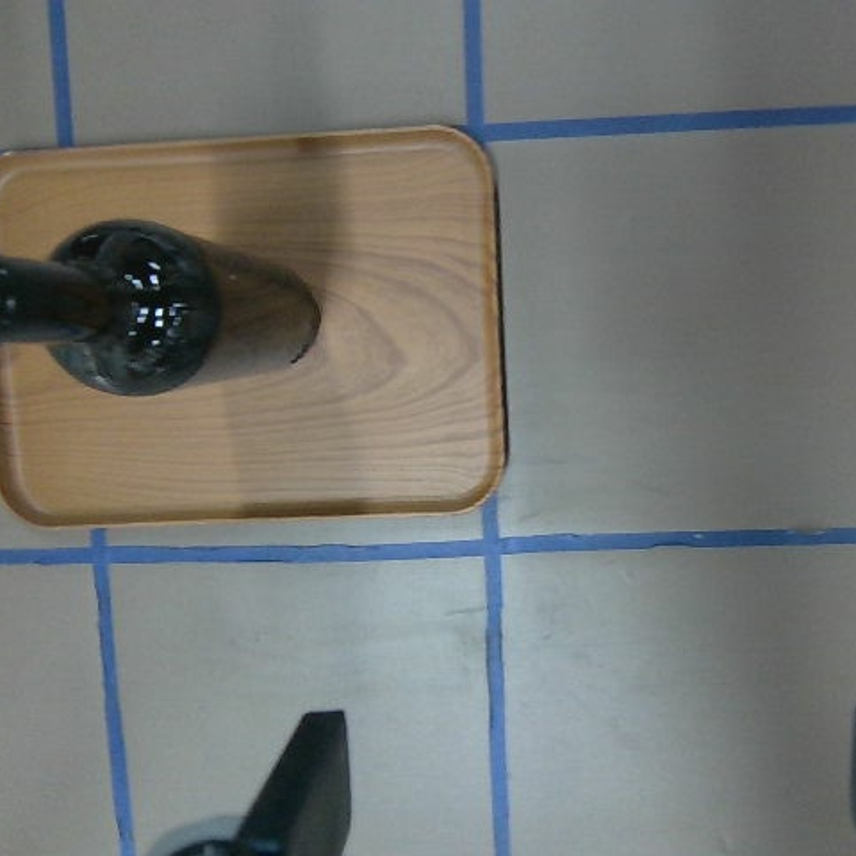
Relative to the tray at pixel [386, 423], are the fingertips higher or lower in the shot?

Lower.

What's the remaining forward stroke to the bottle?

15.8 cm.

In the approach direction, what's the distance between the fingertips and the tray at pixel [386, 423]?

33.3 cm.

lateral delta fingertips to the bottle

15.7 cm to the left.

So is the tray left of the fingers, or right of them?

Left.

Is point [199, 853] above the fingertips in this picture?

No.

